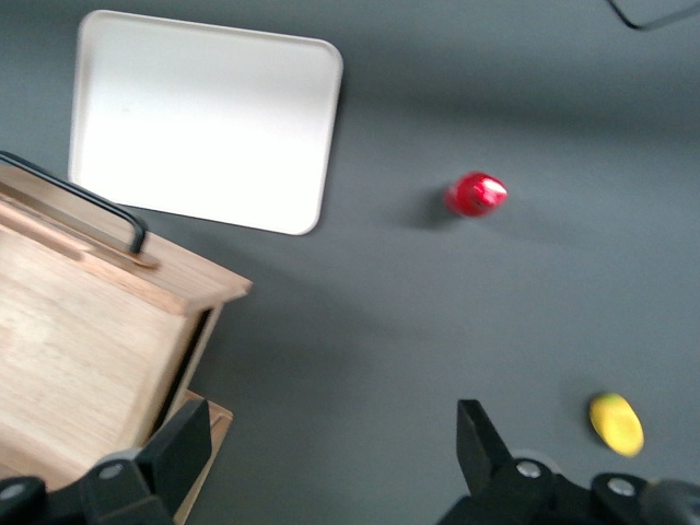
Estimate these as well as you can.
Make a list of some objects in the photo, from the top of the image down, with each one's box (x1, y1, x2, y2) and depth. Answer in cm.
1. white tray: [70, 11, 342, 235]; 59.9 cm
2. wooden box: [0, 165, 250, 489]; 44.1 cm
3. red ball: [445, 172, 508, 217]; 41.7 cm
4. yellow oval object: [590, 393, 644, 457]; 57.1 cm

